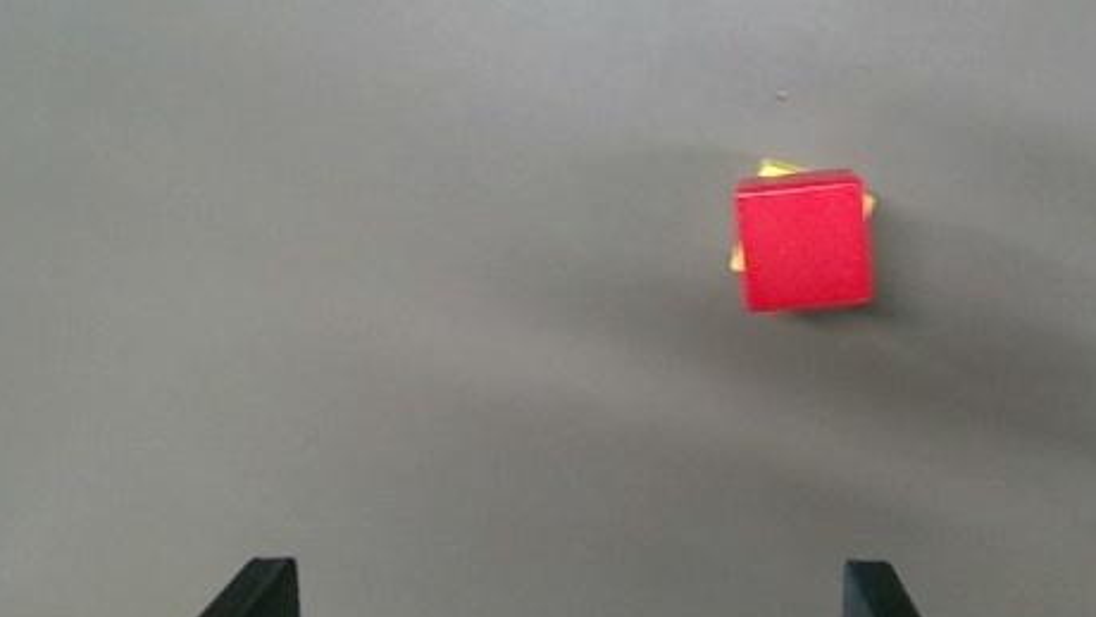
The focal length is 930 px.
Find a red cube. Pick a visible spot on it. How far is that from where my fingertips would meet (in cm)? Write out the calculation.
Where the fingertips would meet: pixel (573, 580), depth ≈ 16.4 cm
Red cube: pixel (804, 246), depth ≈ 35.5 cm
Ahead = object depth − fingertip depth = 35.5 − 16.4 = 19.1 cm
Right of the fingertips ≈ 7.7 cm
Down from the fingertips ≈ -5.7 cm
Straight-line distance = √(ahead² + right² + down²) = √(19.1² + 7.7² + (-5.7)²) = 21.4 cm
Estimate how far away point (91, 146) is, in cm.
49.1
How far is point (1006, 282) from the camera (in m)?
0.445
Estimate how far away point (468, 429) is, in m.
0.491
